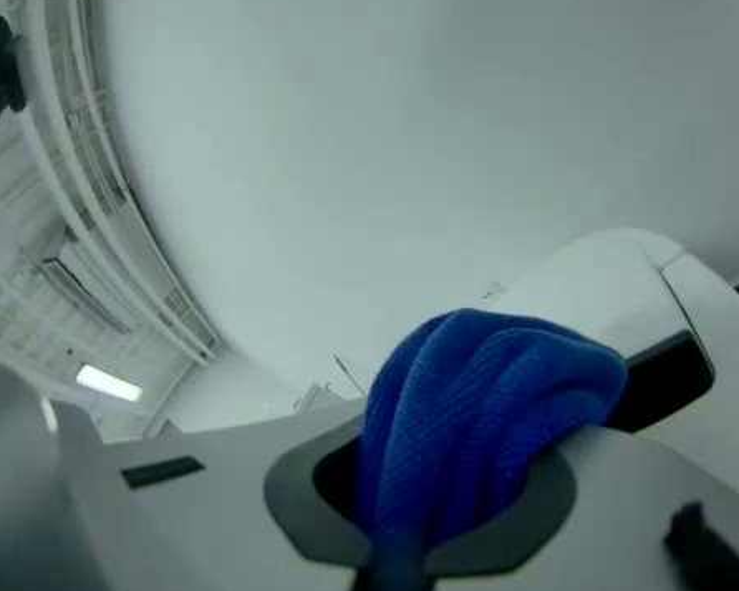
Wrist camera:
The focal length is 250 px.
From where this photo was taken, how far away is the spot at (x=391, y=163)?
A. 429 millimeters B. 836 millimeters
A
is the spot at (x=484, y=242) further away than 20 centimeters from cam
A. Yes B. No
A
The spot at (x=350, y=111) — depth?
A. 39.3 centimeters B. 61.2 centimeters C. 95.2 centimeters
A
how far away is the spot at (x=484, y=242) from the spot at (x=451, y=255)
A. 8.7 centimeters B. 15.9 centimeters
A
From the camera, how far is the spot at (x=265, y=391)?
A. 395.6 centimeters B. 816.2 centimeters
A
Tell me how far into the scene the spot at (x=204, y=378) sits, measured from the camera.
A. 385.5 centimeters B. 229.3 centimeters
A
